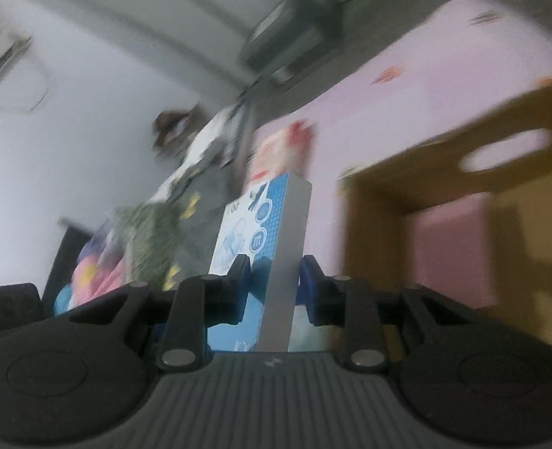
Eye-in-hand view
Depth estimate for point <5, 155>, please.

2.069m.

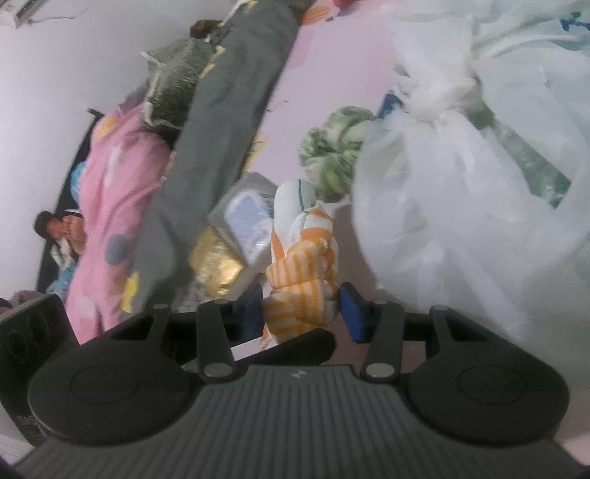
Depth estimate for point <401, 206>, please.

0.121m.

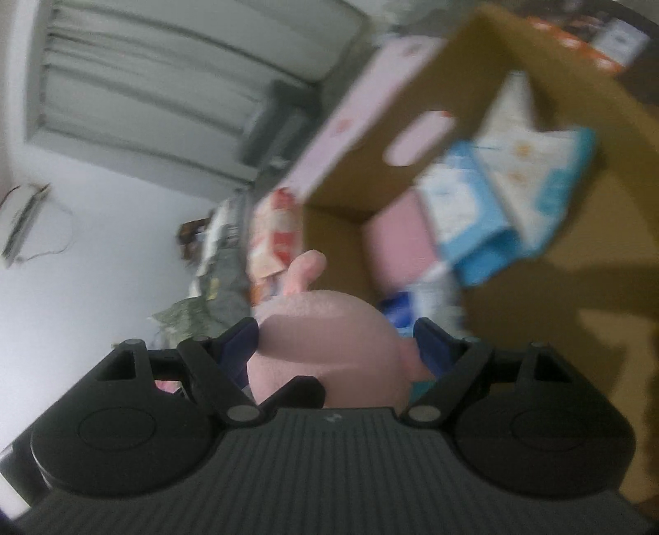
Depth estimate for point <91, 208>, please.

2.540m.

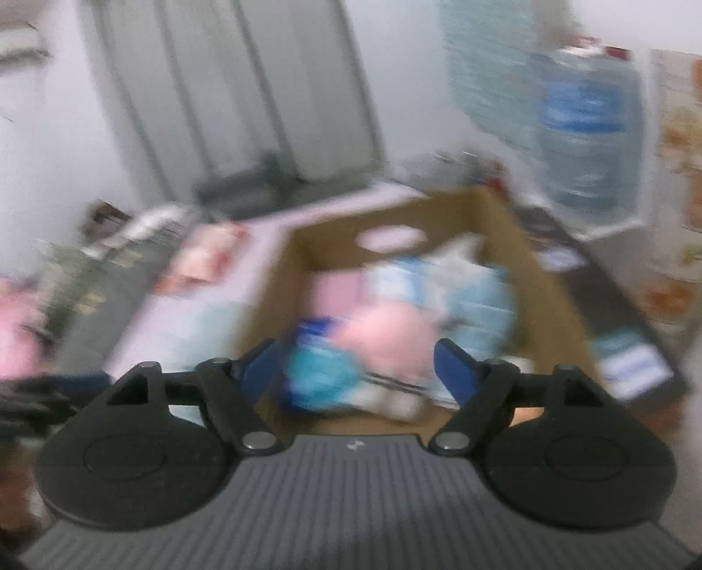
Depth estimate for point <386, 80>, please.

1.837m.

